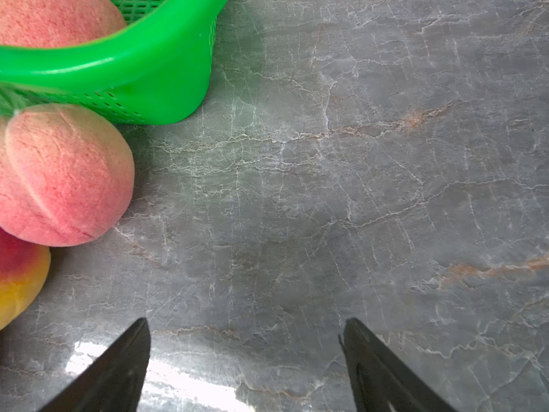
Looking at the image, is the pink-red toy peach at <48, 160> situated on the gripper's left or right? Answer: left
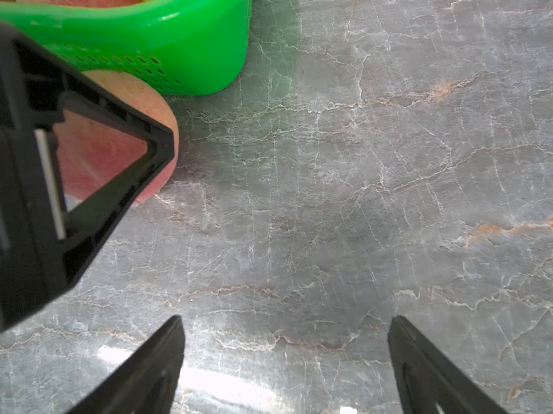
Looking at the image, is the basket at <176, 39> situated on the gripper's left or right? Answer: left
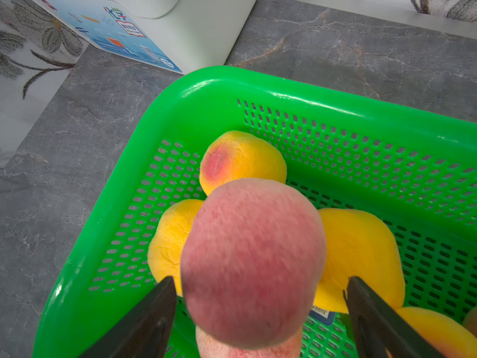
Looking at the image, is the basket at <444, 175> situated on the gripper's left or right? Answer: right
